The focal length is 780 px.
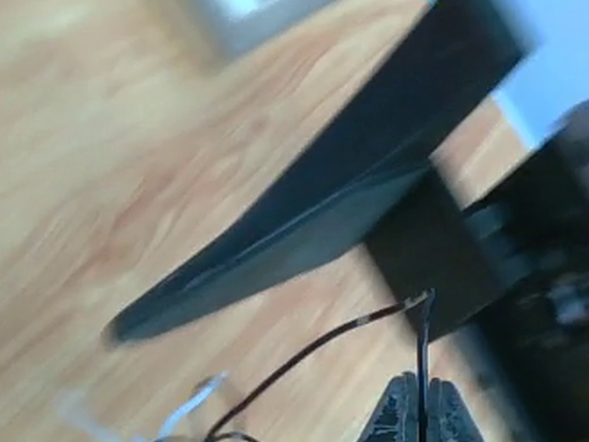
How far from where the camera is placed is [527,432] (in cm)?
21.3

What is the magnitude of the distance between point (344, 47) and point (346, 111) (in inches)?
17.09

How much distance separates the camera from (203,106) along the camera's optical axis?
494 mm

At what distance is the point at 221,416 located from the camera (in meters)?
0.42

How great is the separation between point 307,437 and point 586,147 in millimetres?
318

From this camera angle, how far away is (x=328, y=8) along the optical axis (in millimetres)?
604

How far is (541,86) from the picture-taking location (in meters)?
0.77

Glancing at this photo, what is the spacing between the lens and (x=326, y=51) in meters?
0.59

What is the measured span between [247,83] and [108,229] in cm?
15.2

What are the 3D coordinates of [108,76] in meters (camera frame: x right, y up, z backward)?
(-0.100, 0.078, -0.462)

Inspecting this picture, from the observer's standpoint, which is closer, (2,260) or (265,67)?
(2,260)

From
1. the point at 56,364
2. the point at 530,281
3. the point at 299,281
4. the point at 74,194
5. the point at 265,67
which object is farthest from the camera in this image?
the point at 265,67

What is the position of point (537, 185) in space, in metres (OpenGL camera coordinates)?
(0.061, 0.009, -0.189)

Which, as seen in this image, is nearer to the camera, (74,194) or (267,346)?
(74,194)

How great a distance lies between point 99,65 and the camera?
0.46m

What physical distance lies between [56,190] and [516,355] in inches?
10.86

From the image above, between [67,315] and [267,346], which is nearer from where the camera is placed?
[67,315]

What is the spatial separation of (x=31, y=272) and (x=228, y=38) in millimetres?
189

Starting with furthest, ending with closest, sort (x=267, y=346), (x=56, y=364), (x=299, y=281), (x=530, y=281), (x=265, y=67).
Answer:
(x=265, y=67) → (x=299, y=281) → (x=267, y=346) → (x=56, y=364) → (x=530, y=281)

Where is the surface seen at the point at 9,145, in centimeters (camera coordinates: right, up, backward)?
(-13.5, 3.5, -41.0)

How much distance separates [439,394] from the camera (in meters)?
0.12

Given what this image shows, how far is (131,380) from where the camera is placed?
398mm

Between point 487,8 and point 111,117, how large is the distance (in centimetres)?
32.3
